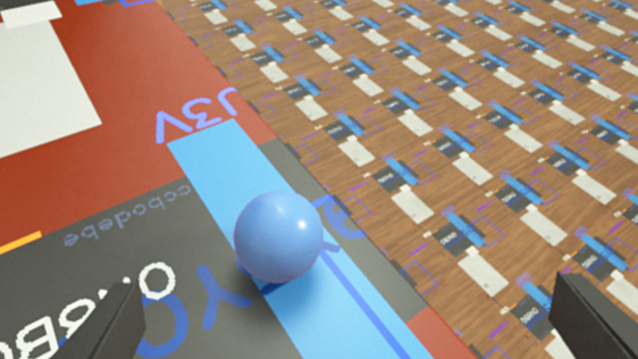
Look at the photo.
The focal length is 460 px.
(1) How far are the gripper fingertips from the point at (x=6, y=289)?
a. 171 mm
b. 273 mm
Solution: a. 171 mm
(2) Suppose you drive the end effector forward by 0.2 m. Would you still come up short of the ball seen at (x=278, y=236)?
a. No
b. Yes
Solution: a. No
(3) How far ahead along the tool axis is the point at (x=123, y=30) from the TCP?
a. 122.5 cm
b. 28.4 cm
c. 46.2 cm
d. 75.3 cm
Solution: b. 28.4 cm
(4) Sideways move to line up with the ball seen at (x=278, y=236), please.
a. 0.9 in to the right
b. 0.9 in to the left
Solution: b. 0.9 in to the left
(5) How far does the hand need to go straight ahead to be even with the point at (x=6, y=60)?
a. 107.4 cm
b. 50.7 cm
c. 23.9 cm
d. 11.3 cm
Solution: c. 23.9 cm
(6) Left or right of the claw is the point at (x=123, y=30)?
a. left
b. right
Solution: a. left
